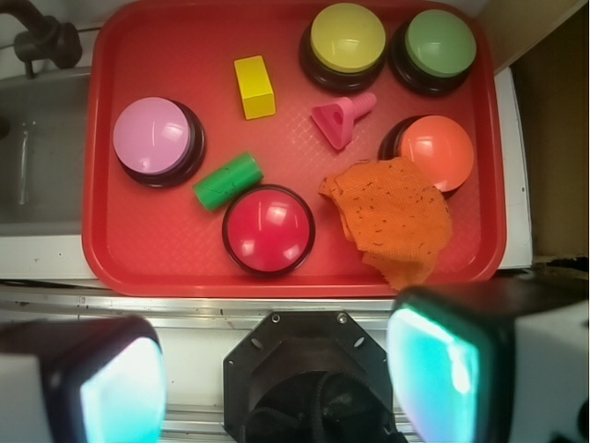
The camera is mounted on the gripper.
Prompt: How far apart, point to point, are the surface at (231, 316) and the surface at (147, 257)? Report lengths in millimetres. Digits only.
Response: 103

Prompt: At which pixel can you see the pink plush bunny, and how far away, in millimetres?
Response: no pink plush bunny visible

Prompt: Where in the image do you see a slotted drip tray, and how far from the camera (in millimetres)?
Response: not in view

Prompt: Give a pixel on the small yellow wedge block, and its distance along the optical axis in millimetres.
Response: (253, 86), 287 mm

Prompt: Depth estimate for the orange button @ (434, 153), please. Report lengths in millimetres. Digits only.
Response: 273

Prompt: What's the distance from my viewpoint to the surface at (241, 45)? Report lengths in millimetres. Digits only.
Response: 311

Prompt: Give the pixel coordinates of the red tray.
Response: (157, 250)

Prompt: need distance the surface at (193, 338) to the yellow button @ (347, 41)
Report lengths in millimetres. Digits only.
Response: 318

